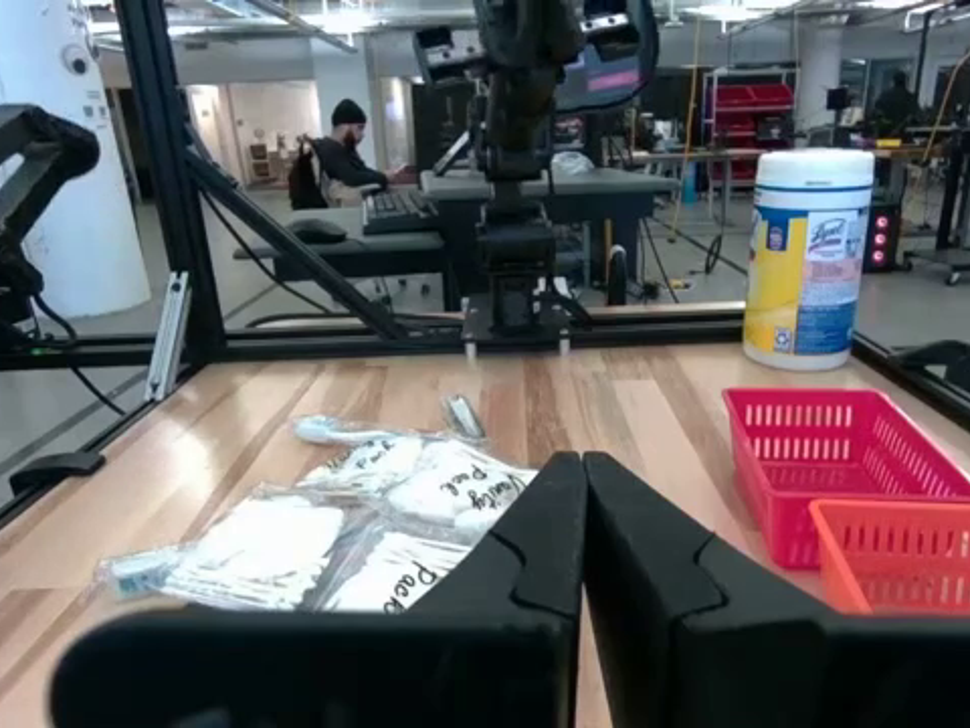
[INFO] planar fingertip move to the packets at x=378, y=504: Left by 95 millimetres / down by 158 millimetres.
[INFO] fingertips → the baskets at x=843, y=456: 435 millimetres.
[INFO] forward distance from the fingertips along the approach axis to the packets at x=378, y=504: 241 millimetres.
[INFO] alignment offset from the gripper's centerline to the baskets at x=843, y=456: Right by 225 millimetres / down by 173 millimetres.
